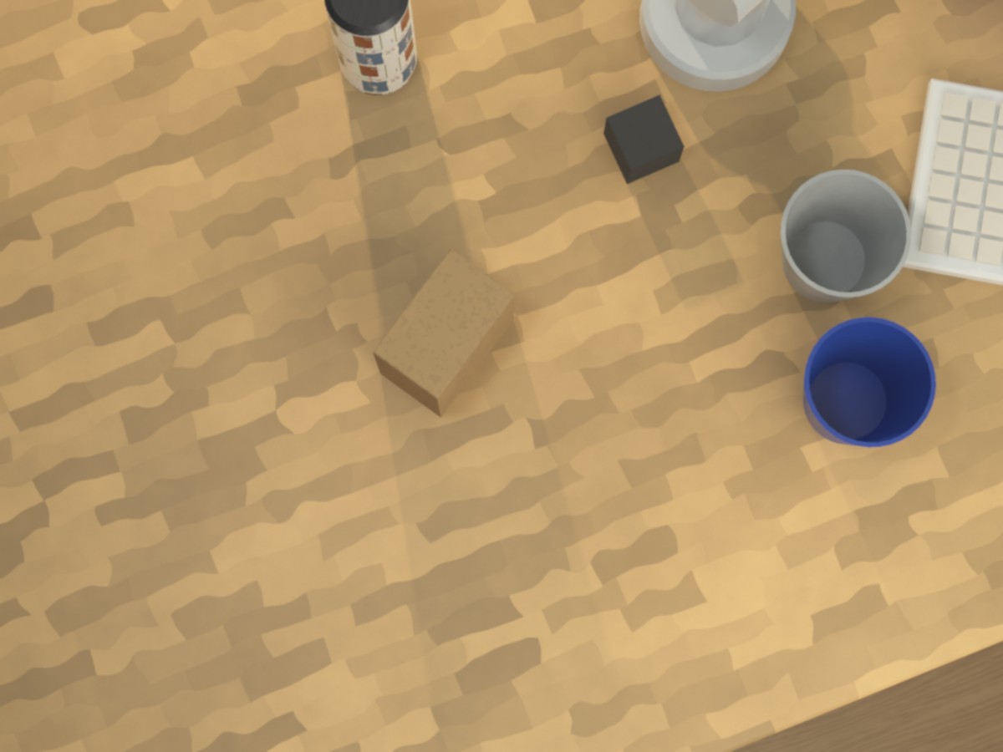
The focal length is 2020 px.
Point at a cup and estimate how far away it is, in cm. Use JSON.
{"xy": [843, 236], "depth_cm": 136.1}
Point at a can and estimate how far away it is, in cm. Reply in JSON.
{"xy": [374, 43], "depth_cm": 126.6}
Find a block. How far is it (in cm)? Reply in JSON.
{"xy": [643, 139], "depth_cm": 133.5}
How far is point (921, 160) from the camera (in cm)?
136.0
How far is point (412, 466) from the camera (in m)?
1.340
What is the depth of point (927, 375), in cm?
126.9
